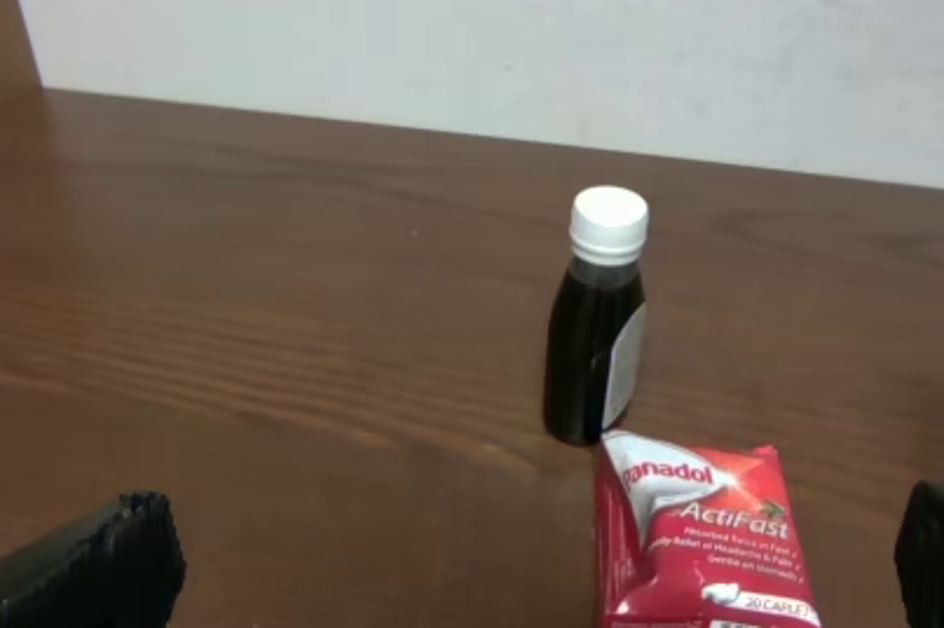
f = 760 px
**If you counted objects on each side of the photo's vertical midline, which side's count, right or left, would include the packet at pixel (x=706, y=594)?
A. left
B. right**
B.

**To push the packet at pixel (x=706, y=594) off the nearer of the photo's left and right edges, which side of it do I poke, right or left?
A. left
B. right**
A.

